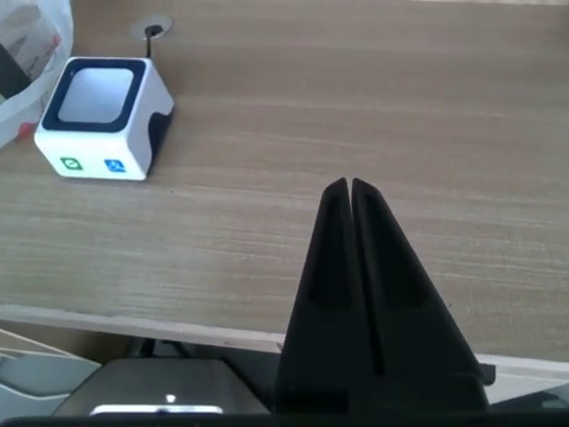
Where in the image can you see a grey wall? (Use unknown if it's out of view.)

unknown

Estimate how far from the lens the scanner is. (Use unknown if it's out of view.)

383 mm

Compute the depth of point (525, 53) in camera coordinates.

475 mm

